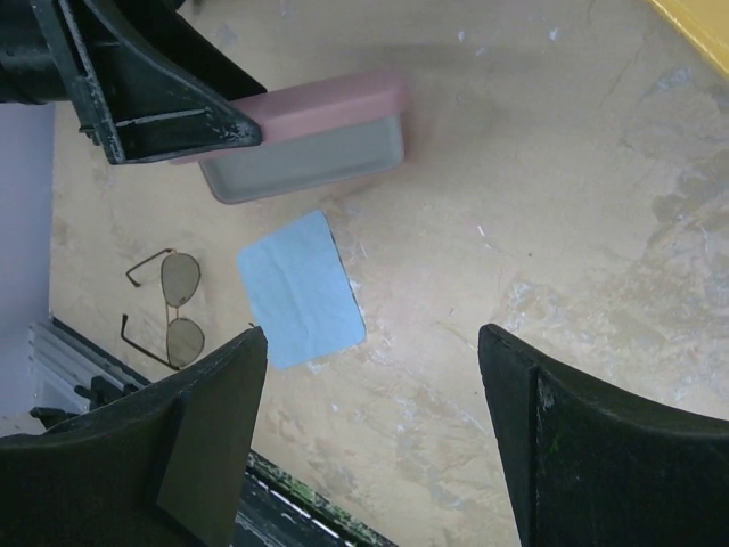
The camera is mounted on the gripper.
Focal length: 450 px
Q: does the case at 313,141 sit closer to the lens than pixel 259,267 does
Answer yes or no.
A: yes
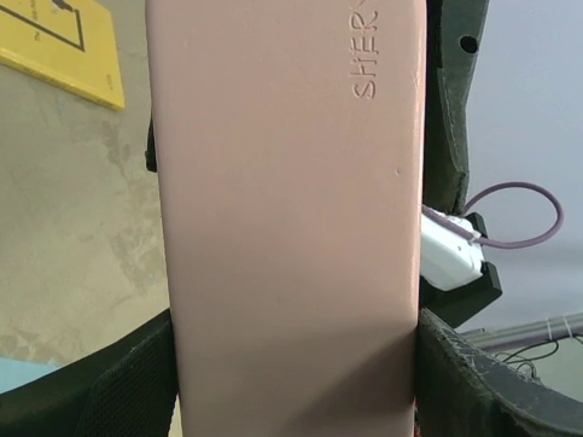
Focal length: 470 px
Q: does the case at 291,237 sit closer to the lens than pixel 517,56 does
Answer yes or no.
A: yes
